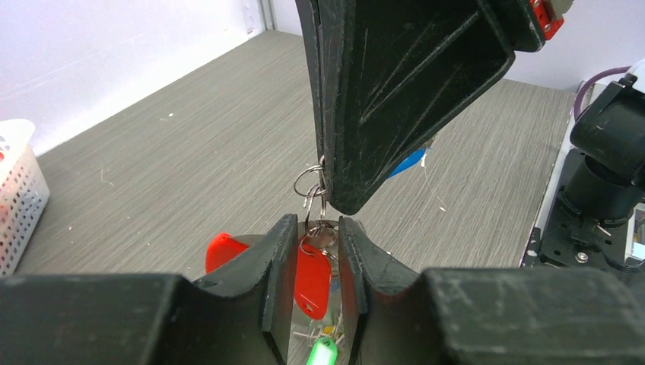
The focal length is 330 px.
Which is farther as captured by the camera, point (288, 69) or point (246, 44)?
point (246, 44)

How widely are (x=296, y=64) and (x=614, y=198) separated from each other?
58.5 centimetres

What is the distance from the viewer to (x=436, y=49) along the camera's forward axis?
10.2cm

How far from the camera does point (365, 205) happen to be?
1.361 feet

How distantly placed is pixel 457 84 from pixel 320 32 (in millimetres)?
49

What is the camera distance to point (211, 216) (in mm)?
423

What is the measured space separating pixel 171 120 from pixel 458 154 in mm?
488

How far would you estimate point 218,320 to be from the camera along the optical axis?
4.5 centimetres

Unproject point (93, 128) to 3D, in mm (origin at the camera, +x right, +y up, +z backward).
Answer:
(-415, 101, -592)

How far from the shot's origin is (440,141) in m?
0.489

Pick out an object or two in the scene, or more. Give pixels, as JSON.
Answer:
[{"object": "red tag", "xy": [311, 280]}, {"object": "green tag", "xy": [322, 353]}, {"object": "blue tag", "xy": [411, 162]}]

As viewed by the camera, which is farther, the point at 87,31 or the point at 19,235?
the point at 87,31

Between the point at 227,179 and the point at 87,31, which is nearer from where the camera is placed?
the point at 227,179

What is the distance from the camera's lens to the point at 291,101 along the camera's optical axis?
1.980 ft

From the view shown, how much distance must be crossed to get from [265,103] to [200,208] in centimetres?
25.8

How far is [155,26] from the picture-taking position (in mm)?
651

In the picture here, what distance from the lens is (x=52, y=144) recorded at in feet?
1.873

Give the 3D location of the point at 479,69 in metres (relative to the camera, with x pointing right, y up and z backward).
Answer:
(0.052, 0.038, -0.109)
